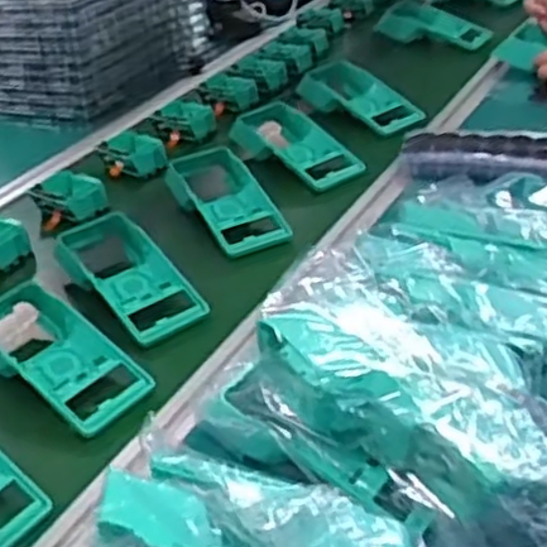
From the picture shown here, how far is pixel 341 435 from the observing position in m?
0.603

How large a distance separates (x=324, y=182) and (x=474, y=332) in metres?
0.423

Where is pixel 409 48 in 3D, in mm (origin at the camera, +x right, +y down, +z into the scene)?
(270, -450, 1648)

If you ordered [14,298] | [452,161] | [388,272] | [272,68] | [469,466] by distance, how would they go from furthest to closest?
[272,68] > [452,161] > [14,298] > [388,272] > [469,466]

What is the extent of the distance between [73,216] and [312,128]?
0.352m

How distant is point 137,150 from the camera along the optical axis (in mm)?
1080

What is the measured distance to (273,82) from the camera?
51.68 inches

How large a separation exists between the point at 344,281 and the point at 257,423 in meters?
0.121

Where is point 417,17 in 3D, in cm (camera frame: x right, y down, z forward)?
(25.6, -46.1, 148.2)

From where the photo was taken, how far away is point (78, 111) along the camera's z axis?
1230mm

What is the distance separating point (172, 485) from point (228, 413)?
0.103 metres

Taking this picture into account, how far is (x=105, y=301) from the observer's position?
0.792 meters

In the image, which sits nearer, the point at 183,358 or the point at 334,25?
the point at 183,358

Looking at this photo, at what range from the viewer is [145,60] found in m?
1.343

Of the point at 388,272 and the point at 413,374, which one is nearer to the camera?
the point at 413,374

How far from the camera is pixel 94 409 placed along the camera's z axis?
685 mm

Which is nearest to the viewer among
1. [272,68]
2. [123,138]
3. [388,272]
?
[388,272]

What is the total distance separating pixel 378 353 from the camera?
1.851 feet

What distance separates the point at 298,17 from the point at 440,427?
1.231 metres

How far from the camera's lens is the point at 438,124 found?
3.685ft

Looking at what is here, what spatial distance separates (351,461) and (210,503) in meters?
0.140

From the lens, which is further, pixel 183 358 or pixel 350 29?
pixel 350 29

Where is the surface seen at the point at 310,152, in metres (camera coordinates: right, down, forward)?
(0.047, -0.162, 1.092)
